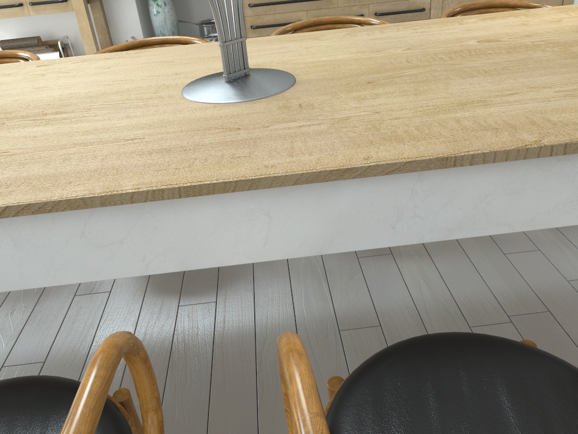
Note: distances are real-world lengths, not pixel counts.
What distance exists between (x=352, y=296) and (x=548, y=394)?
974 mm

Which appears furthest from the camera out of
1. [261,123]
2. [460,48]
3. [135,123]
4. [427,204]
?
[460,48]

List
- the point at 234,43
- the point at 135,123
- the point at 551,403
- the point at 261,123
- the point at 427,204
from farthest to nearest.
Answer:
the point at 234,43 > the point at 135,123 > the point at 261,123 > the point at 427,204 > the point at 551,403

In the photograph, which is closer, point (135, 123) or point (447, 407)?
point (447, 407)

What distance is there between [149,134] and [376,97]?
1.47 ft

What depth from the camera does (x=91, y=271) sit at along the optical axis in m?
0.85

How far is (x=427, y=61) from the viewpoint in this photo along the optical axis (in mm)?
1203

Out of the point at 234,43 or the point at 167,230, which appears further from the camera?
the point at 234,43

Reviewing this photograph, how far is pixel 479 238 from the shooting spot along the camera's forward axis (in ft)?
6.30

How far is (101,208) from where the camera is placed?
795mm

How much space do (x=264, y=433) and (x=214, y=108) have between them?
0.82 m

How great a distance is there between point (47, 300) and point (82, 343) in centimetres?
31

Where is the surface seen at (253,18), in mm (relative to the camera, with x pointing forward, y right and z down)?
(3843, -271, -1409)

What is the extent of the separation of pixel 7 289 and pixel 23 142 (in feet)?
0.92

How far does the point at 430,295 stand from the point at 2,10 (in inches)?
145

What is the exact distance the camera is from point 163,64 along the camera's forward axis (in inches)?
55.5

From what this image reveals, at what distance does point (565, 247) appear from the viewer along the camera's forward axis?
1822mm

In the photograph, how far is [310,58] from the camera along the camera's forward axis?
132cm

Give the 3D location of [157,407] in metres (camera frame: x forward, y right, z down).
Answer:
(0.76, -0.20, 0.31)

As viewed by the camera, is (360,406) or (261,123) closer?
(360,406)

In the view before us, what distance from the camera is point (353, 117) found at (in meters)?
0.92

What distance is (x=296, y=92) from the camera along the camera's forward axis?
3.53ft

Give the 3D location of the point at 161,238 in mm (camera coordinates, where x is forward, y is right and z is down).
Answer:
(830, -211, 60)
